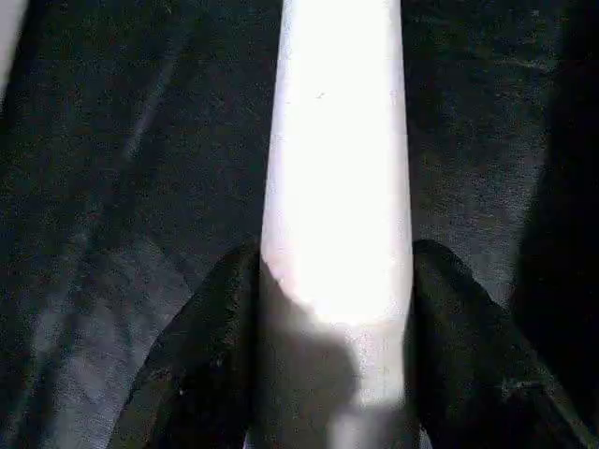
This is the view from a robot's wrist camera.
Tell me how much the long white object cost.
The photo can't show its price.
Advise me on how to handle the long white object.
Grip it firmly from both sides and move it slowly so that its far end doesn't hit anything.
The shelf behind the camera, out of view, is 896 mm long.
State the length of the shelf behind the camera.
896 mm
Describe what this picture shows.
A long, smooth white bar extends between two black gripper fingers against a dark, dimly lit surface.
From this vantage point, how far off is the point at (337, 186)? I need it in inches.
It's 3.3 in away.
What distance separates the point at (308, 243) from the point at (337, 186)? I need it in inches.
0.6 in or so.
